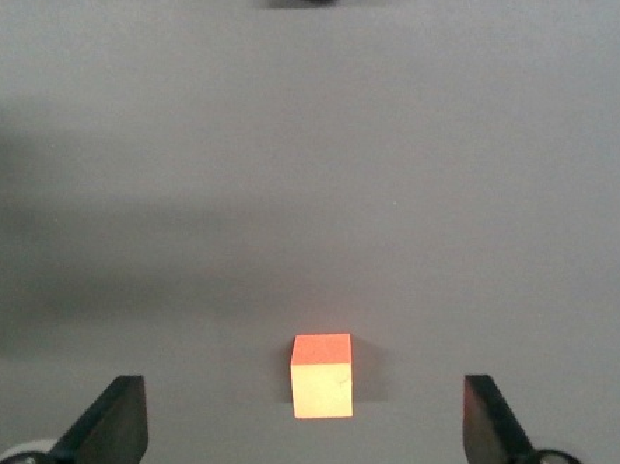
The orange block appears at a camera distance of 55.4 cm.
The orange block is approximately 6.0 cm in width.
